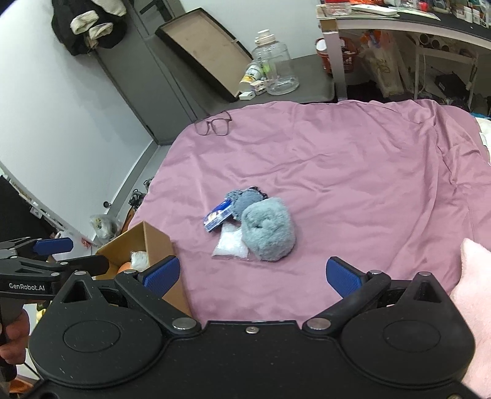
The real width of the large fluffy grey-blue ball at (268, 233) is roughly 78 mm.
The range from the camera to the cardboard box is 387 mm.
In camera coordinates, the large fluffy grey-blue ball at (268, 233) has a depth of 323 mm.
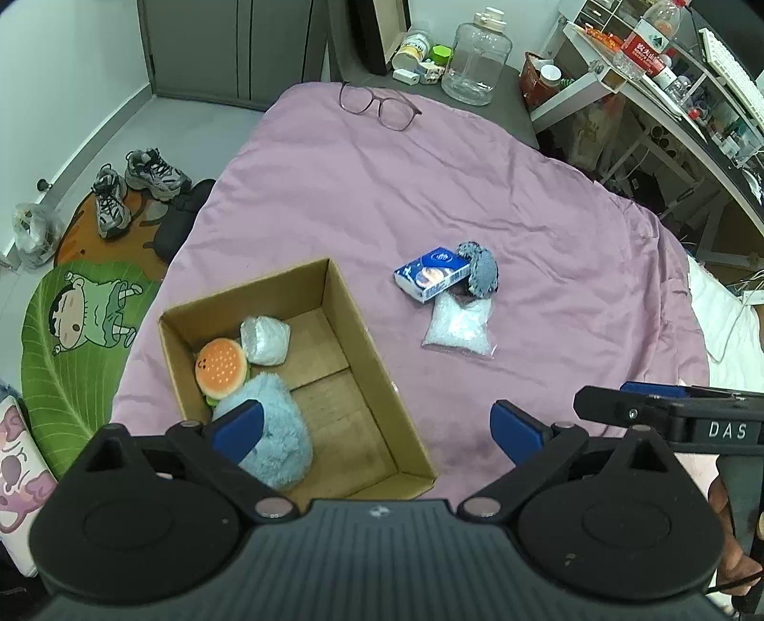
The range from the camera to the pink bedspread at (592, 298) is 449 mm.
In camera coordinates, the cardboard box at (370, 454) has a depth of 324 mm.
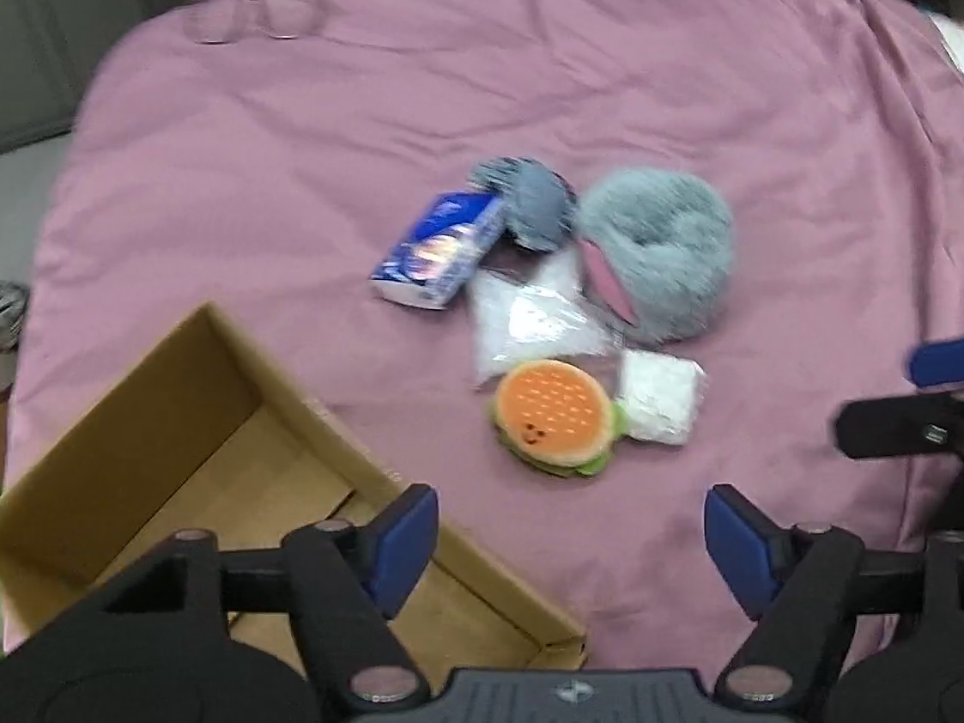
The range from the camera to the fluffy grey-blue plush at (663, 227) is 323 mm.
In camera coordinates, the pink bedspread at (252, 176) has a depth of 376 mm.
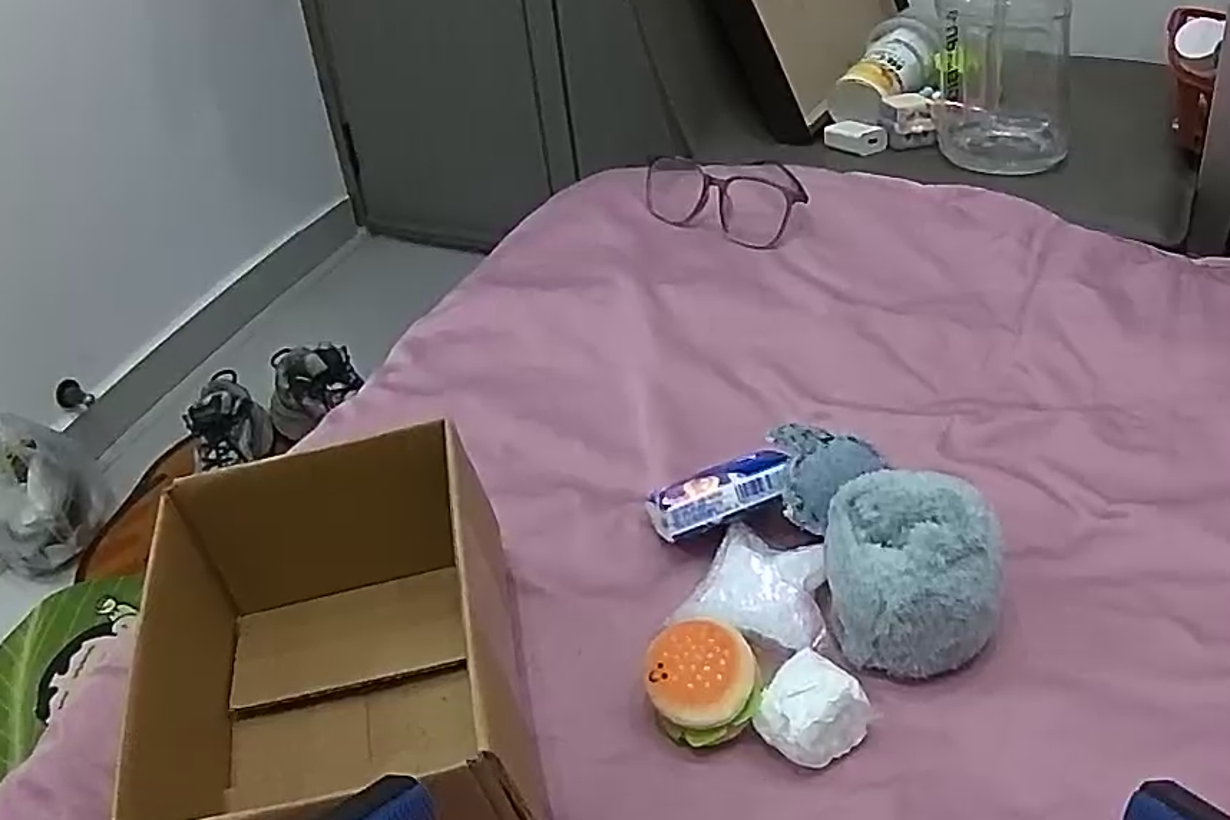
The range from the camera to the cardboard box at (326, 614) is 524 mm.
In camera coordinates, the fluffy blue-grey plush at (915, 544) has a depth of 455 mm.
